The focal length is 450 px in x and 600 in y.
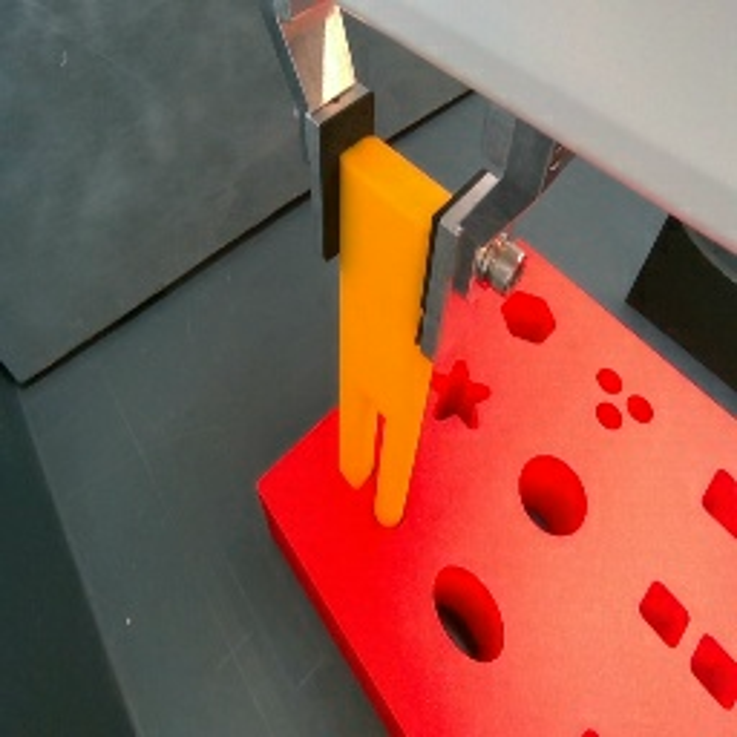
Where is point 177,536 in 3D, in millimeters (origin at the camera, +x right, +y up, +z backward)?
(-114, -77, -280)

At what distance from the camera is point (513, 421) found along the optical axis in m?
0.26

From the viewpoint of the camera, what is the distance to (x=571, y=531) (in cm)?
25.1

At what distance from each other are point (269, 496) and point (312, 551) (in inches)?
1.31

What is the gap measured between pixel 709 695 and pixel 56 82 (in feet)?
1.56

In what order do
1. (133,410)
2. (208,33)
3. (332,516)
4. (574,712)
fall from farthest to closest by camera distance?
(208,33) → (133,410) → (332,516) → (574,712)

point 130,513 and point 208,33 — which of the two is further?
point 208,33

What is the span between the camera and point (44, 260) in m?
0.33

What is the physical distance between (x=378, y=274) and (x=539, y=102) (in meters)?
0.08

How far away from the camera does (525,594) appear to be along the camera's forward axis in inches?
8.53

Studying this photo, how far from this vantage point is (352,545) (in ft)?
0.75

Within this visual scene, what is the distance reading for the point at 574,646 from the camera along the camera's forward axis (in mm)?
206

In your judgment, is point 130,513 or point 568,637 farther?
point 130,513

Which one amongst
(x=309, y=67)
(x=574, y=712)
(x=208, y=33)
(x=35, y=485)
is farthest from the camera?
(x=208, y=33)

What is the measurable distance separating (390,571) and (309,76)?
169mm

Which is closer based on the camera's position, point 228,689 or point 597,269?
point 228,689

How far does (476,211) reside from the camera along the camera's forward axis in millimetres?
113

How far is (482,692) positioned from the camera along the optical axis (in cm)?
19.7

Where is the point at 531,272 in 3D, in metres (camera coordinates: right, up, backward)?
(0.121, 0.053, -0.318)

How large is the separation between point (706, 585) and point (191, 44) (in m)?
0.44

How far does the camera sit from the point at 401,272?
14.0 cm

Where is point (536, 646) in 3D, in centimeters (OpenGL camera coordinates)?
(8.2, -9.5, -20.6)
